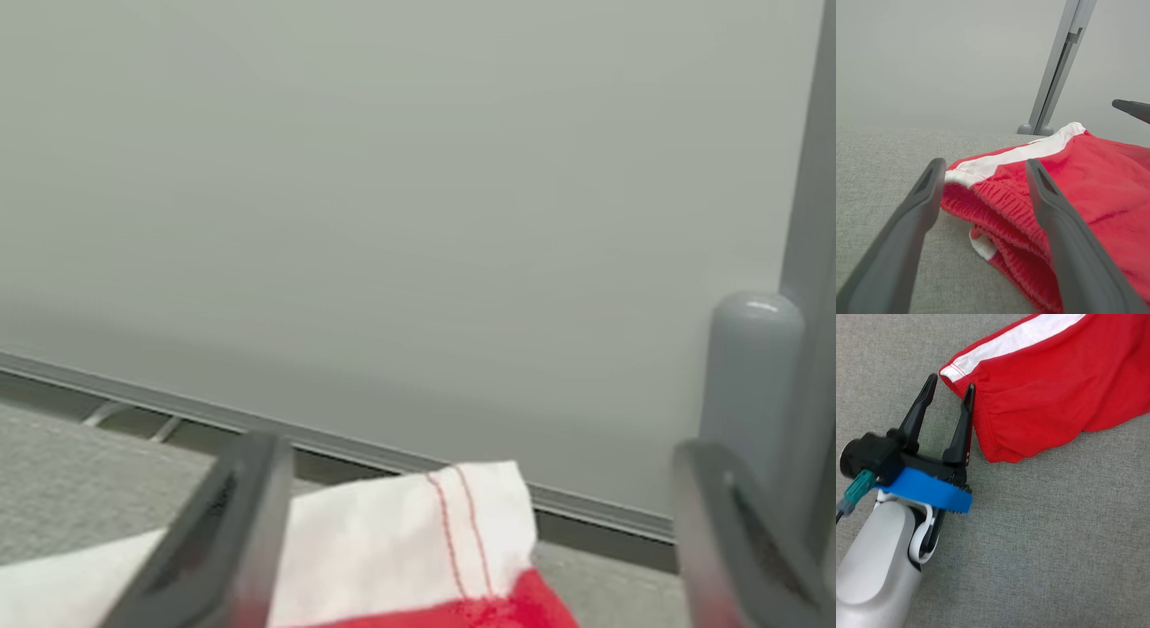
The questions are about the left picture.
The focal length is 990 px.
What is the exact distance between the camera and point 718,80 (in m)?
0.347

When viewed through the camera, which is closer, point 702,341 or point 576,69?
point 576,69

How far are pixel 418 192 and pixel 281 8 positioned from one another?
0.296ft

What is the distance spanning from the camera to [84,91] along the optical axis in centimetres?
48.0

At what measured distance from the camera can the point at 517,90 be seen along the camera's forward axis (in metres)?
0.383

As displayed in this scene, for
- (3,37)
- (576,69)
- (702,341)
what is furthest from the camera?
(3,37)

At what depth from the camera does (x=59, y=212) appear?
1.772 feet

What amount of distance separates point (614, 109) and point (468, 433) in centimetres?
19.8

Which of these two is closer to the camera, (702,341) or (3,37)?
(702,341)

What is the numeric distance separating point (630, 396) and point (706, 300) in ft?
0.217

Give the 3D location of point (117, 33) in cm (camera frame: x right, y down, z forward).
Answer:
(-13.0, -12.2, 45.2)

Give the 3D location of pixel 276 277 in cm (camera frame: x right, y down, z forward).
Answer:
(-7.0, -1.8, 49.9)

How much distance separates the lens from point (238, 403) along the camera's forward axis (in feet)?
1.878

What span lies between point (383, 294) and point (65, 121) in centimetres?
17.6

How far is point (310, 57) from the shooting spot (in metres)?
0.414

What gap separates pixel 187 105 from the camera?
0.459m

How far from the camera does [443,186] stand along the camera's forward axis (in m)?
0.423

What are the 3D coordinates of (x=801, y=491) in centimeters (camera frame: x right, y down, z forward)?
(17.1, 7.9, 42.2)

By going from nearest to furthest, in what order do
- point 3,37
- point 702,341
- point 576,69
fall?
point 576,69
point 702,341
point 3,37

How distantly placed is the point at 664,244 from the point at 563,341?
0.072 m

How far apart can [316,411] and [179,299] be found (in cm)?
9.4

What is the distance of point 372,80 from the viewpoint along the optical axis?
40.8 cm
